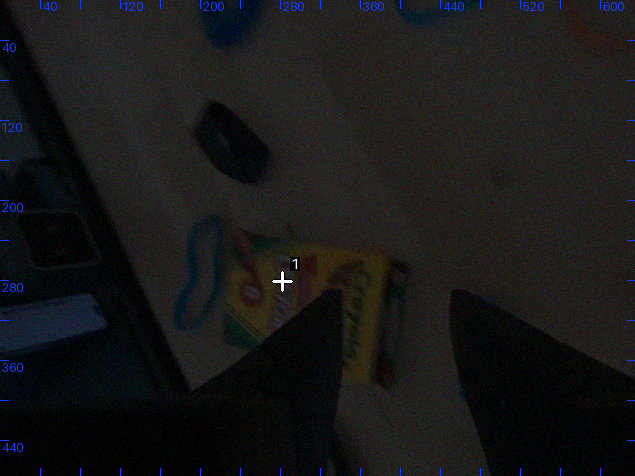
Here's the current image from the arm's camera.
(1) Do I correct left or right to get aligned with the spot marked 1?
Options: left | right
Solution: left
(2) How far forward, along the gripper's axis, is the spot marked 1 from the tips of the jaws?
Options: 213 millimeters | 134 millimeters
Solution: 134 millimeters
